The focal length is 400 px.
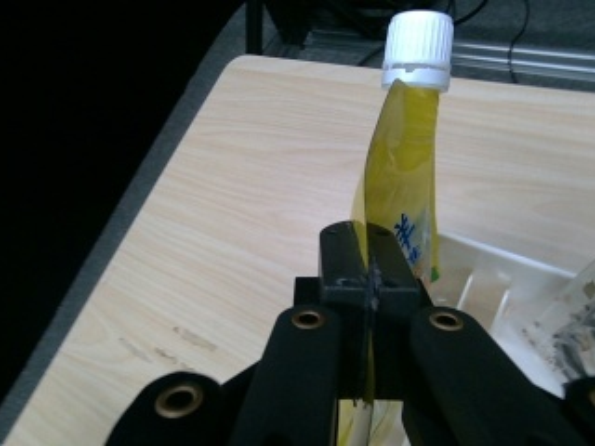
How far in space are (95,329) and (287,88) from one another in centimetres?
32.1

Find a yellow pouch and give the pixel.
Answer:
(396, 199)

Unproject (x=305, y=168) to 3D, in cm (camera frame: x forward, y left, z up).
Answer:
(39.5, -0.9, 5.4)

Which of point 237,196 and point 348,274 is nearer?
point 348,274

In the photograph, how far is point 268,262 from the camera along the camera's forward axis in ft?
1.203

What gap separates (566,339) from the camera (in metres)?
0.202

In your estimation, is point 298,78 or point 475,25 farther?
point 475,25

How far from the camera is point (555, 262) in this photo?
11.32 inches

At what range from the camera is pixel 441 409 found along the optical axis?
0.056 metres

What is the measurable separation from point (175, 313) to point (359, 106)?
268mm

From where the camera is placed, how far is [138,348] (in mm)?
382

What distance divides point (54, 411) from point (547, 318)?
0.424m

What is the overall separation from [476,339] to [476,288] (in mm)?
216

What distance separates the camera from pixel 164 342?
1.227 feet

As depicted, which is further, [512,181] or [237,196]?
[237,196]

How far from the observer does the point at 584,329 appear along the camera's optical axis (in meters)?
0.178

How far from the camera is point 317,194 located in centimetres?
37.9

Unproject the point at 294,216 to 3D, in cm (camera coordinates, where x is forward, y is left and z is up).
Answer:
(37.7, 0.2, 0.6)
